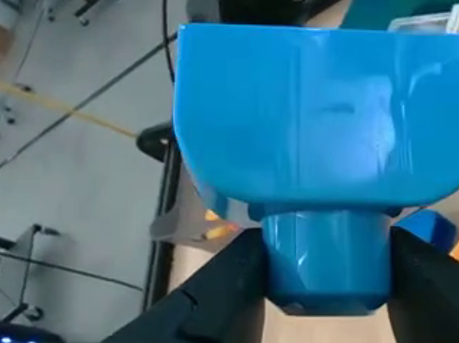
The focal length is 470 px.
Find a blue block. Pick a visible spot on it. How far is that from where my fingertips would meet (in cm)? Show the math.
Where the fingertips would meet: at (319, 243), depth ≈ 11.0 cm
Blue block: at (332, 116), depth ≈ 8.8 cm
Forward = object depth - fingertip depth = 8.8 - 11.0 = -2.2 cm
Right of the fingertips ≈ 0.0 cm
Down from the fingertips ≈ -2.8 cm
Straight-line distance = sqrt(forward^2 + right^2 + down^2) = sqrt((-2.2)^2 + 0.0^2 + (-2.8)^2) = 3.6 cm
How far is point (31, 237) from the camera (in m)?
3.00
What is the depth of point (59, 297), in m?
2.53
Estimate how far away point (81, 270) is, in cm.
251.0
